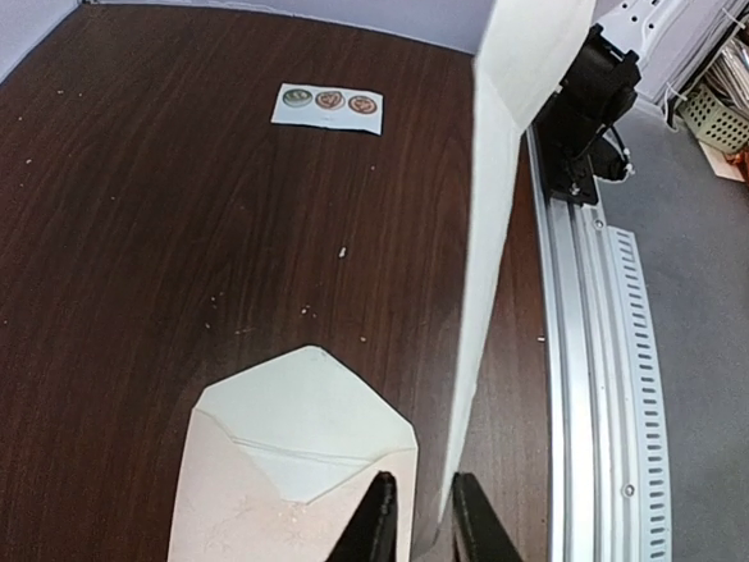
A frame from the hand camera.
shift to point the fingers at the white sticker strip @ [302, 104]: 131mm left, 70mm up
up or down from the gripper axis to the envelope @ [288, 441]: down
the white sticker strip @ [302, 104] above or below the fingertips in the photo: above
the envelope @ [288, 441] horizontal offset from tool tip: 92mm left
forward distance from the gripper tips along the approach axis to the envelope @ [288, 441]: 131mm
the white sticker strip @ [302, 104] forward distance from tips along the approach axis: 394mm
